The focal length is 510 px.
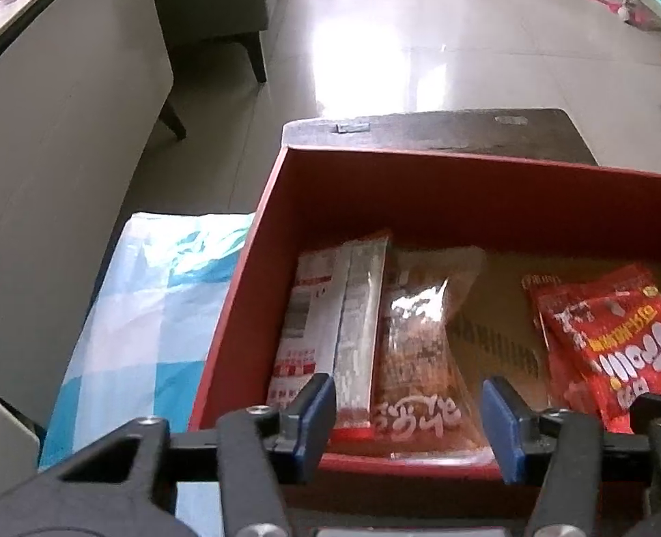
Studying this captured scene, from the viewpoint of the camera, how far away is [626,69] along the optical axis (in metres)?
0.946

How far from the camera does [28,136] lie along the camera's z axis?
1.325ft

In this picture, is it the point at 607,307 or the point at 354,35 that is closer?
the point at 607,307

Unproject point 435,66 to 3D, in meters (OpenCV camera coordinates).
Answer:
(0.206, -0.417, 0.971)

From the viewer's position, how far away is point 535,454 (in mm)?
91

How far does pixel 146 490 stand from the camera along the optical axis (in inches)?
2.79

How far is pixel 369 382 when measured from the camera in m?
0.235

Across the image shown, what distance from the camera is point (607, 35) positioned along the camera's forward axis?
1052mm

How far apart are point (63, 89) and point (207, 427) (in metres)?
0.432

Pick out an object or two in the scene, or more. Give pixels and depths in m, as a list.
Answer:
- dark stool (440, 129): 0.437 m
- blue-checked cloth (146, 300): 0.317 m
- long low table (30, 20): 0.378 m
- red box (494, 174): 0.280 m
- orange-brown snack bag (419, 341): 0.248 m
- red gummy bag (624, 341): 0.237 m

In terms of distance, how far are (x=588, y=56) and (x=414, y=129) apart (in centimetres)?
82.9

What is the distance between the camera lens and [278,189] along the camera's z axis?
10.93 inches

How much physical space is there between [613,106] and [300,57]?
26.00 inches

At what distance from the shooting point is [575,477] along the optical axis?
7.0cm

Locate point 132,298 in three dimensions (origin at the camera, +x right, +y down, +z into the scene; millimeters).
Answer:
(-132, 20, 320)

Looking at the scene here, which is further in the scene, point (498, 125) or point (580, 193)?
point (498, 125)

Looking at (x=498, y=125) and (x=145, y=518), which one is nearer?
(x=145, y=518)

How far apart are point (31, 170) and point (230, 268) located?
0.824ft
